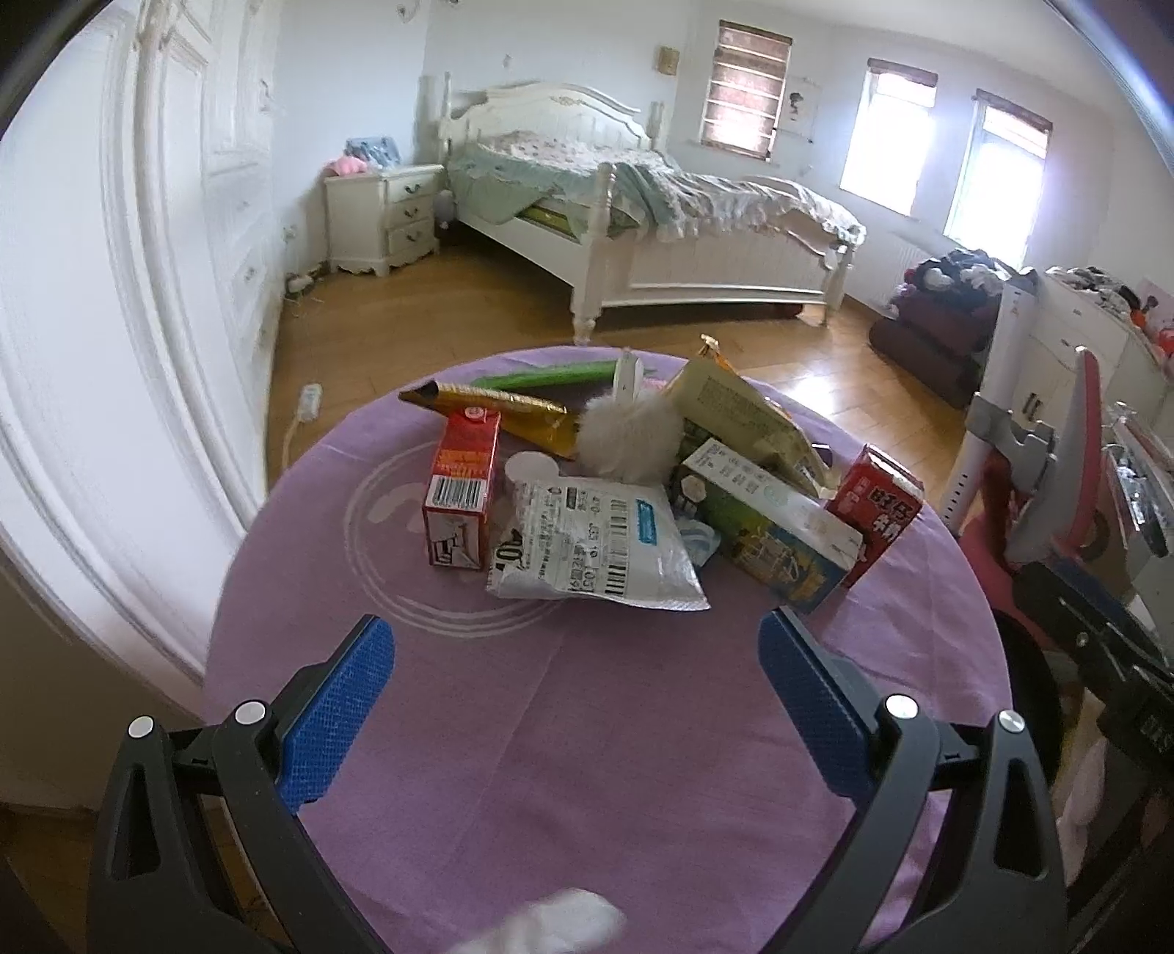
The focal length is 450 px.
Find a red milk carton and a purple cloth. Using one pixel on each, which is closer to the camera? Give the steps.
Red milk carton: at (458, 494), depth ≈ 21.2 cm
Purple cloth: at (536, 750), depth ≈ 17.3 cm
Depths: 17.3 < 21.2
Closer: purple cloth
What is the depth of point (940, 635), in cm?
23.1
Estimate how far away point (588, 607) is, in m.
0.23
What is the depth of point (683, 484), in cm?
26.1
